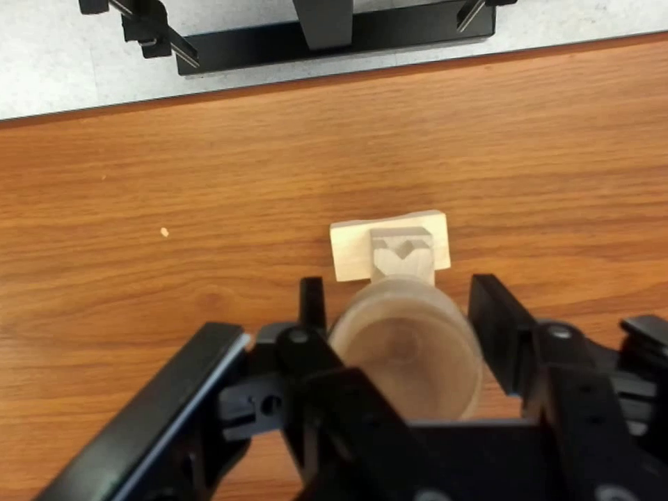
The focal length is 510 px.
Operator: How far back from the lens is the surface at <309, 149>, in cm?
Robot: 29.8 cm.
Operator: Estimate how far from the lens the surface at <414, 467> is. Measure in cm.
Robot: 7.4 cm.
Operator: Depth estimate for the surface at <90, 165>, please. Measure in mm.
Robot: 302 mm.
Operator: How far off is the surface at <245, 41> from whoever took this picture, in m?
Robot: 0.957 m.
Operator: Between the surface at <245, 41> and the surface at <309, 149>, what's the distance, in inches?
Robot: 29.7 in.
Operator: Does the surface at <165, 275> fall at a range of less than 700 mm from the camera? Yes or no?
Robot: Yes.
